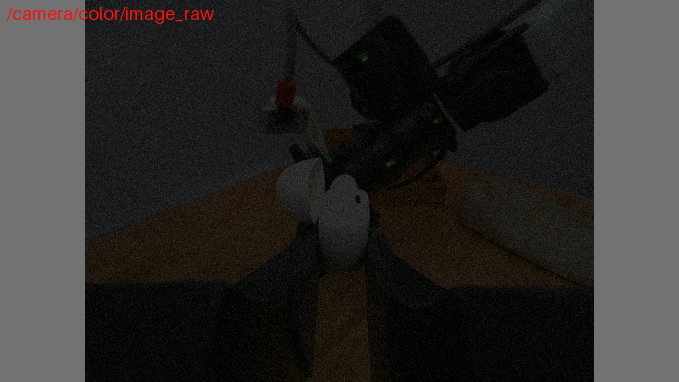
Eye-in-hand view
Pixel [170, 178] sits 62.0 cm from the camera.
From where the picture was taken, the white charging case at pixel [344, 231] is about 11.3 cm away.
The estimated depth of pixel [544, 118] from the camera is 69.1 cm.
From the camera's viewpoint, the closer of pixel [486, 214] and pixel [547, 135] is pixel [486, 214].
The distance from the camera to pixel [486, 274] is 43.5 cm.
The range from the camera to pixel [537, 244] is 45.1 cm.
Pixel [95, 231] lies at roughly 54.7 cm from the camera.
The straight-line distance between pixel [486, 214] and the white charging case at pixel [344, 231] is 44.7 cm.
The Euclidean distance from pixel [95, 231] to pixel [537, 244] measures 73.4 cm.
